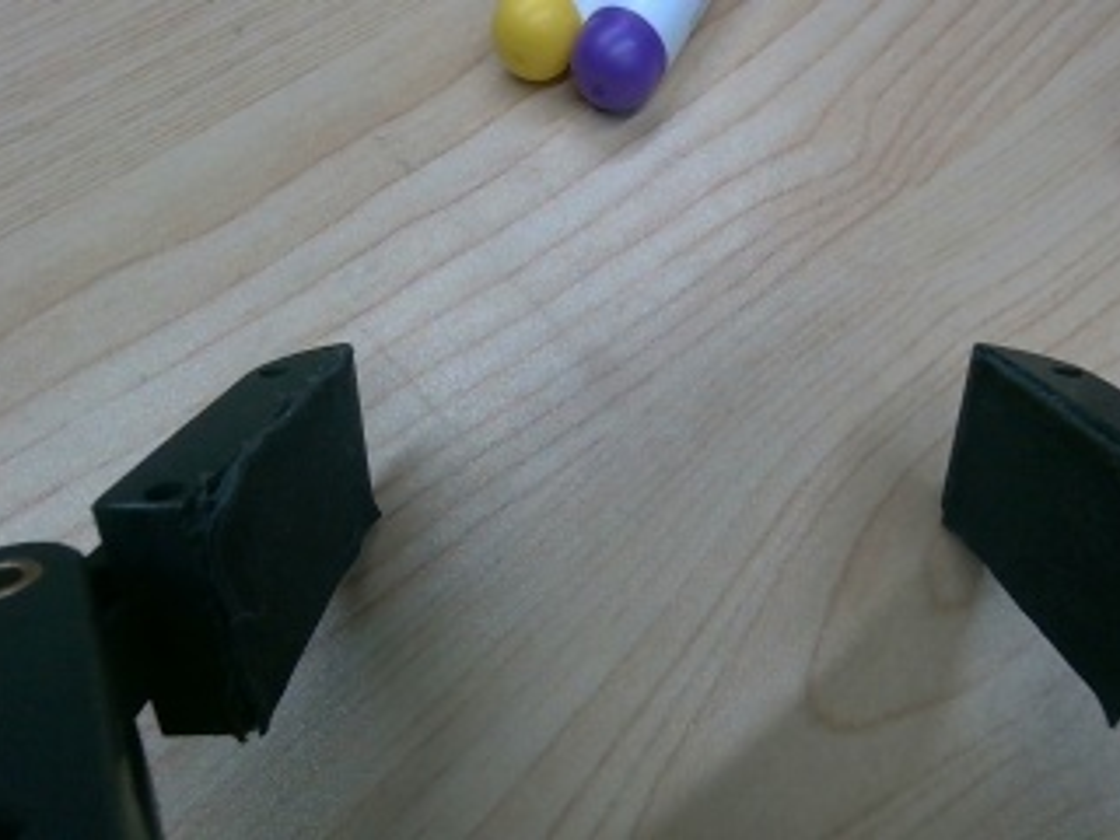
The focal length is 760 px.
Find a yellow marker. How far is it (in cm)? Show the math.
Location: (526, 40)
Opposite edges: (495, 40), (572, 40)
Apparent size = 572 − 495 = 77 px
Physical size ≈ 1.3 cm
Depth = focal length × physical size / apparent size = 760 × 1.3 / 77 = 12.8 cm
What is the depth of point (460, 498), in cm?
10.1
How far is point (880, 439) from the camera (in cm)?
10.5
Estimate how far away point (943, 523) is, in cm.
10.0
